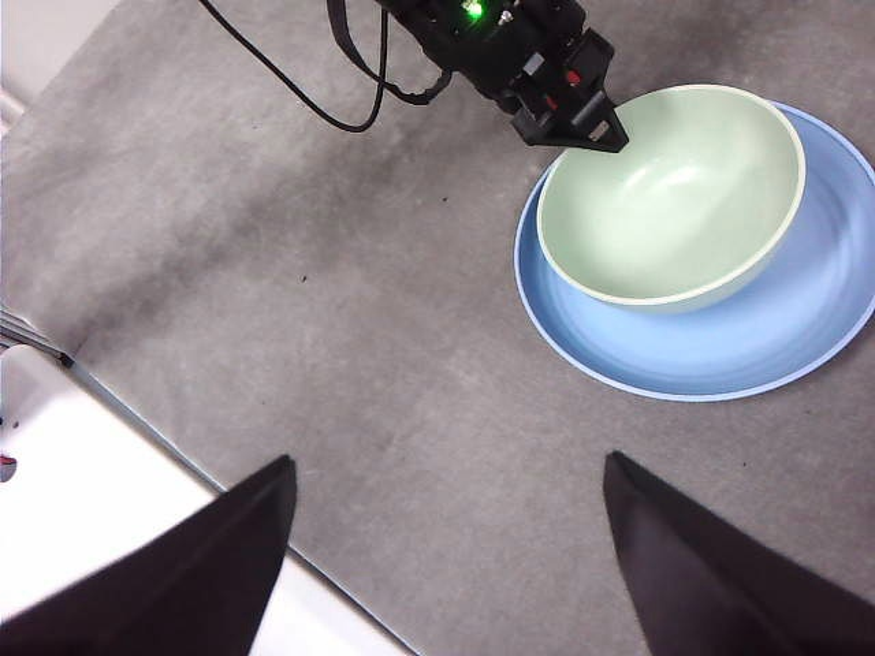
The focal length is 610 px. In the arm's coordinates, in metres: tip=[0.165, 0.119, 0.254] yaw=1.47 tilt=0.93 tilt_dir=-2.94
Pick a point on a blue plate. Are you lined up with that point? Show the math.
Blue plate: at (758, 340)
Going straight down, the gripper lands at: (614, 591)
Error right in the image: about 0.093 m
Error up in the image: about 0.125 m
Image right, in the arm's axes = (cos(yaw), sin(yaw)) = (cos(1.47), sin(1.47)) = (0.101, 0.995)
Image up, in the arm's axes = (-sin(yaw), cos(yaw)) = (-0.995, 0.101)
Move = error right * image right + error up * image up = 0.093 * (0.101, 0.995) + 0.125 * (-0.995, 0.101) = (-0.115, 0.105) m
Goal = tip + move = (0.165, 0.119) + (-0.115, 0.105) = (0.050, 0.224) m
Length of the move = sqrt((-0.115)^2 + 0.105^2) = 0.156 m
Lined up (within 0.02 m)? 0.156 >= 0.02, so no
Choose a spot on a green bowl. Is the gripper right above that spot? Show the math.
Green bowl: at (666, 224)
Going straight down, the gripper lands at: (614, 591)
Error right in the image: about 0.059 m
Error up in the image: about 0.204 m
Image right, in the arm's axes = (cos(yaw), sin(yaw)) = (cos(1.47), sin(1.47)) = (0.101, 0.995)
Image up, in the arm's axes = (-sin(yaw), cos(yaw)) = (-0.995, 0.101)
Move = error right * image right + error up * image up = 0.059 * (0.101, 0.995) + 0.204 * (-0.995, 0.101) = (-0.197, 0.079) m
Goal = tip + move = (0.165, 0.119) + (-0.197, 0.079) = (-0.032, 0.198) m
Length of the move = sqrt((-0.197)^2 + 0.079^2) = 0.212 m
Lined up (within 0.02 m)? 0.212 >= 0.02, so no
